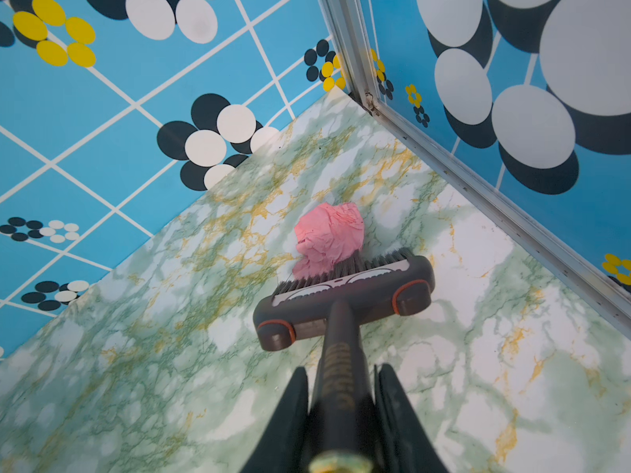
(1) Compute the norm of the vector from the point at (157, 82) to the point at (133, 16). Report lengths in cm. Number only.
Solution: 6.0
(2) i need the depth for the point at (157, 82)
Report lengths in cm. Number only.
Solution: 32.8
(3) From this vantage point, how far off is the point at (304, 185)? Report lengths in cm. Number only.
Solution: 37.0
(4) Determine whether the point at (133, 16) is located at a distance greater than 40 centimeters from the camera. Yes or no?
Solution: no
